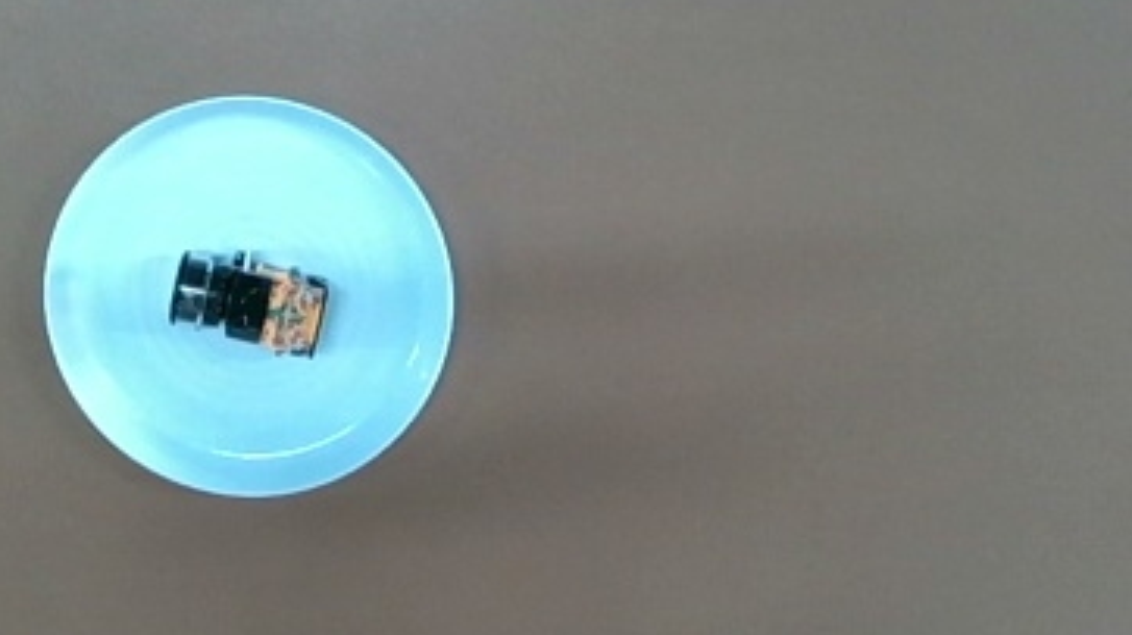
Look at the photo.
Prompt: Hey, how wide's the light blue plate at (279, 179)?
Response: 7.3 in

Prompt: i need the depth for the light blue plate at (279, 179)
Response: 21.7 in

